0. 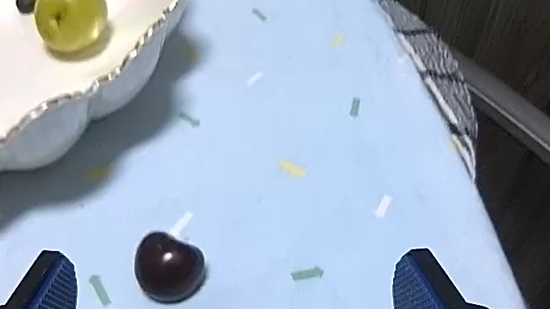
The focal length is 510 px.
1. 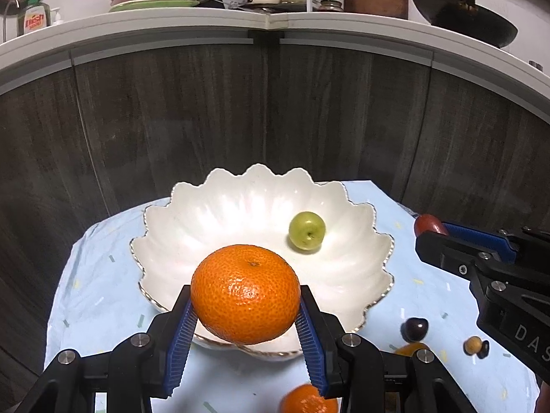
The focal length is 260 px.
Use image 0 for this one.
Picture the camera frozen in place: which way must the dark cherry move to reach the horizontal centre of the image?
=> right
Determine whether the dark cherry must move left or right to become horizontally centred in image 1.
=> left
